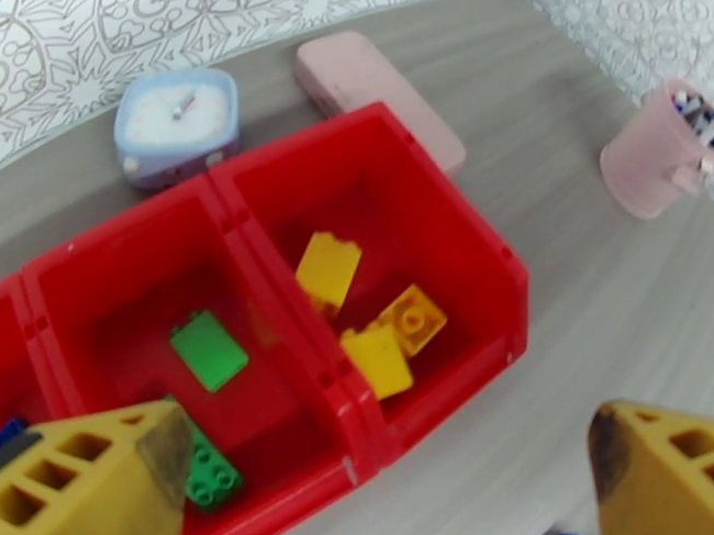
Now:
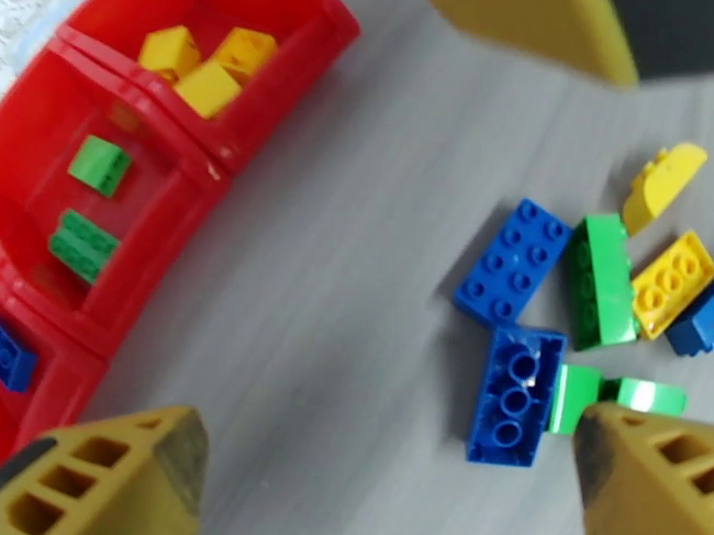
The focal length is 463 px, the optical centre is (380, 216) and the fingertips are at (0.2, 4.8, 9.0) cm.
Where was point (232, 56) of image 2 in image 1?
[402, 320]
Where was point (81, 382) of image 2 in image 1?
out of view
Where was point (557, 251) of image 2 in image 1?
out of view
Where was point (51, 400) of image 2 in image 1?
out of view
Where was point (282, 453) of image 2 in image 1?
out of view
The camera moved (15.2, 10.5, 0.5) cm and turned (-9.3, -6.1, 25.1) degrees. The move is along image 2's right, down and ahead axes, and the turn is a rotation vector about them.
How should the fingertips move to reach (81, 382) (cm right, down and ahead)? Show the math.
Match in image 1: out of view, so can't triangulate
Estimated depth ≈ 19.0 cm
Right of the camera ≈ -15.9 cm
Down from the camera ≈ 8.8 cm
From the fingertips = (right, down, depth) - fingertips = (-15.9, 8.8, 19.0) - (0.2, 4.8, 9.0) = (-16.1, 4.0, 10.0) cm
Between the fingers? no
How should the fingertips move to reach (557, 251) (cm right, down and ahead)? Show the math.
Match in image 1: out of view, so can't triangulate
Estimated depth ≈ 21.6 cm
Right of the camera ≈ 8.8 cm
Down from the camera ≈ 1.7 cm
From the fingertips = (right, down, depth) - fingertips = (8.8, 1.7, 21.6) - (0.2, 4.8, 9.0) = (8.6, -3.1, 12.6) cm
Between the fingers? no
